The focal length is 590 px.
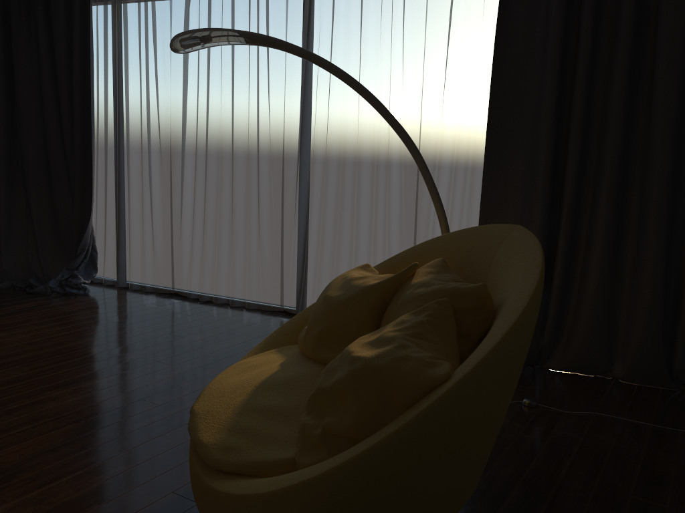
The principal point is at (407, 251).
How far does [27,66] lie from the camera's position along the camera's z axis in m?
5.12

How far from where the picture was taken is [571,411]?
3.00m

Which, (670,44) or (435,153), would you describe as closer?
(670,44)

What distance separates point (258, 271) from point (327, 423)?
128 inches

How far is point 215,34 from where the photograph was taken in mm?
2640

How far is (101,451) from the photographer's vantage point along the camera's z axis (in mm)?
2359

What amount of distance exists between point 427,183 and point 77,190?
3.64 meters

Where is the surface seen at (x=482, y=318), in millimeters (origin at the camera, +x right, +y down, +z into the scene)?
(239, 217, 1865)

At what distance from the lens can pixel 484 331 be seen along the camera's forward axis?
1945mm

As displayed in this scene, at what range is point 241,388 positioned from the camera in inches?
79.0

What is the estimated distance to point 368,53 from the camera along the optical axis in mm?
4070

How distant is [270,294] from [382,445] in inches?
136

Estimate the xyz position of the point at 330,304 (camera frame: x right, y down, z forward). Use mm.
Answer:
(-293, 206, 2235)

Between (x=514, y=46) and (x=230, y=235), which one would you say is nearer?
(x=514, y=46)

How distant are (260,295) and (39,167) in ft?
8.01

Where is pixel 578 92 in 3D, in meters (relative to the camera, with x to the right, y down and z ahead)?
(0.94, -0.87, 3.22)

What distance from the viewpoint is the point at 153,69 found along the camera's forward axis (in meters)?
4.82

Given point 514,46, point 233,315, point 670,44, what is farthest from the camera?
point 233,315

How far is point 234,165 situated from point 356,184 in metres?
1.04

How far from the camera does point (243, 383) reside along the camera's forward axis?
2050 millimetres

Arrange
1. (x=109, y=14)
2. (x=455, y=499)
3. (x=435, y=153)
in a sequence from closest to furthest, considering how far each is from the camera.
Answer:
(x=455, y=499), (x=435, y=153), (x=109, y=14)

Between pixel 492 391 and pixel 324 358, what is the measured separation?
0.85 metres

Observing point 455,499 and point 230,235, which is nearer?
point 455,499
